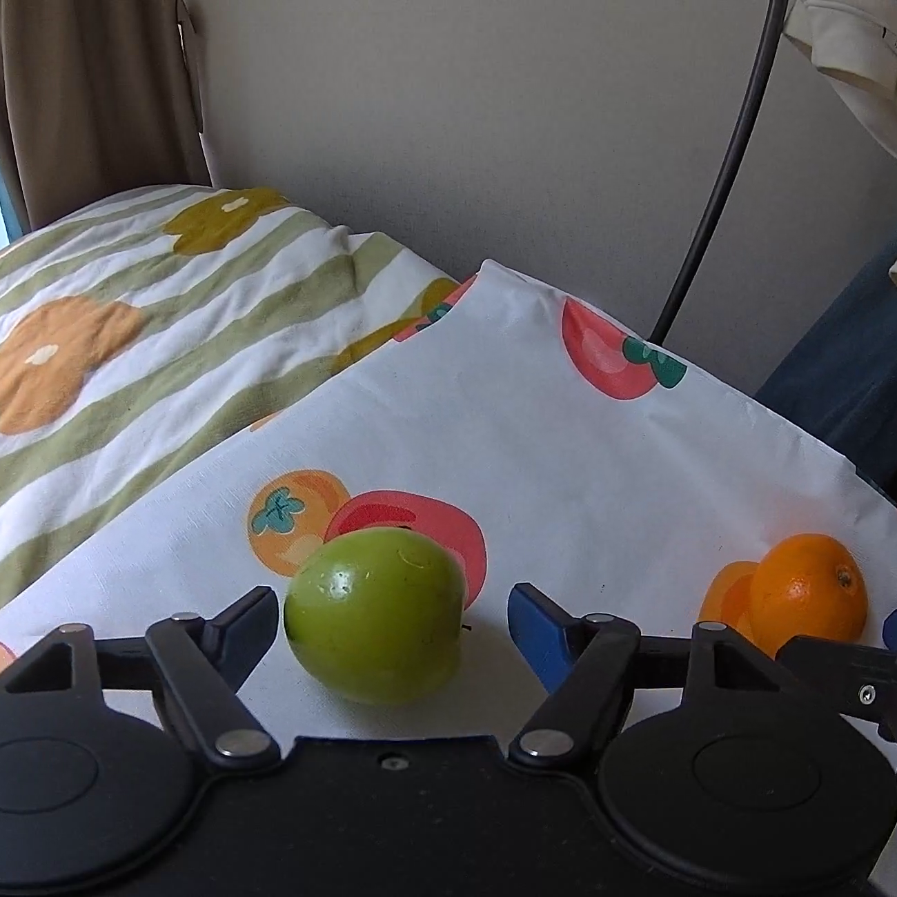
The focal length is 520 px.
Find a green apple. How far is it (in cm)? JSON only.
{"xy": [375, 605], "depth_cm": 12.9}
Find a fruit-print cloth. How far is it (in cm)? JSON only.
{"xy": [562, 452], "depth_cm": 22.5}
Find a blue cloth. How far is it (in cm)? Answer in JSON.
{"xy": [831, 375], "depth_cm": 28.6}
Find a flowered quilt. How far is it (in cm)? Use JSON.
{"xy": [156, 322], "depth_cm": 59.0}
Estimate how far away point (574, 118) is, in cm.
52.6
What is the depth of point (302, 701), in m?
0.157
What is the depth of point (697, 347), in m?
0.629
